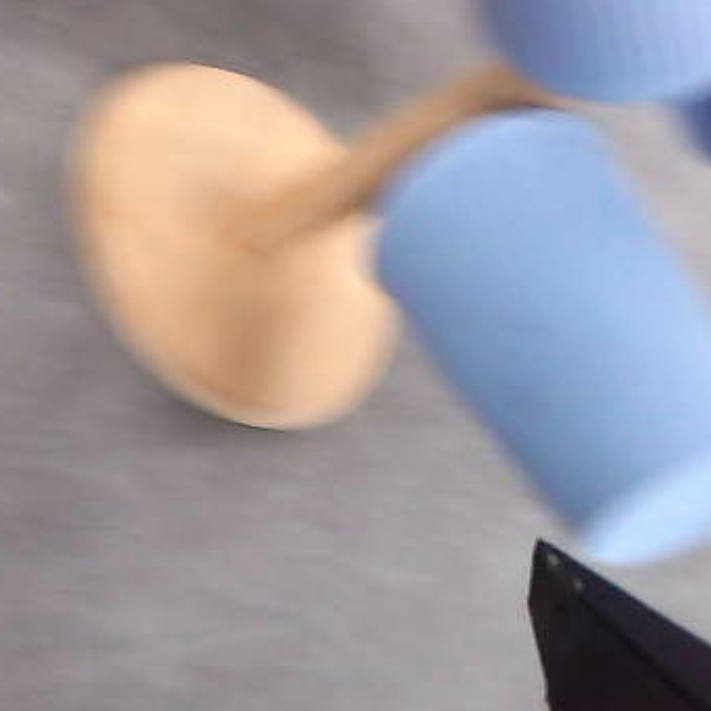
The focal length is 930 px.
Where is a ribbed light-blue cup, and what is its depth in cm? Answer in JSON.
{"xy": [547, 299], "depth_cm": 24.9}
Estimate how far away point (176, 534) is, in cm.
33.4
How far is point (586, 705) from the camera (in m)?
0.109
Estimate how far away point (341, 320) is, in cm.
39.8
